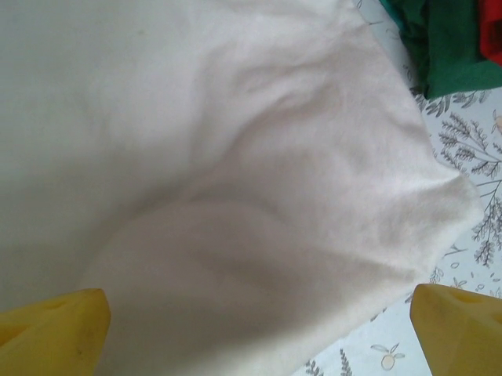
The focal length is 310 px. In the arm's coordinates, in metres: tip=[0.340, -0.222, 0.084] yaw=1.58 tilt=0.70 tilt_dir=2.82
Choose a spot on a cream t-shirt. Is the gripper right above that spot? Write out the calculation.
Cream t-shirt: pixel (235, 157)
Where the gripper would land: (230, 284)
Offset right in the picture ≈ 0.005 m
Offset up in the picture ≈ 0.066 m
Picture right, in the arm's axes = (cos(yaw), sin(yaw)) = (cos(1.58), sin(1.58)) = (-0.009, 1.000)
Picture up, in the arm's axes = (-sin(yaw), cos(yaw)) = (-1.000, -0.009)
Move = offset right * picture right + offset up * picture up = 0.005 * (-0.009, 1.000) + 0.066 * (-1.000, -0.009) = (-0.066, 0.004) m
Target = tip + move = (0.340, -0.222) + (-0.066, 0.004) = (0.274, -0.218) m
Distance to move = sqrt((-0.066)^2 + 0.004^2) = 0.066 m
Lined up (within 0.02 m)? 0.066 >= 0.02, so no
